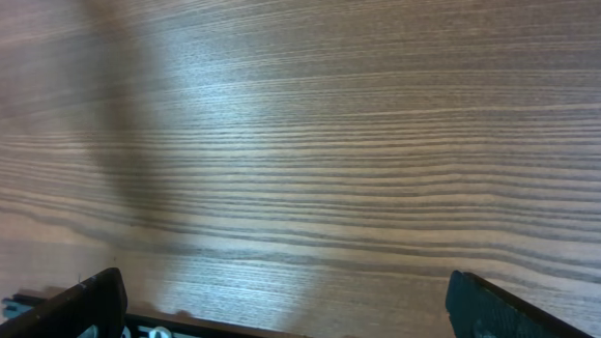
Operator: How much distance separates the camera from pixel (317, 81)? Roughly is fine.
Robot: 32 cm.
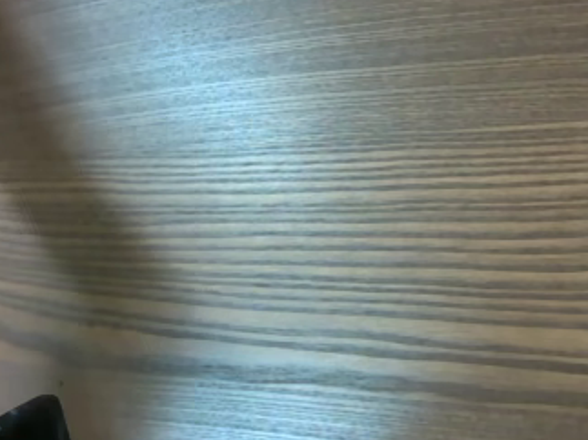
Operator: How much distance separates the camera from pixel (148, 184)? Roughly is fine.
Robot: 40 cm.
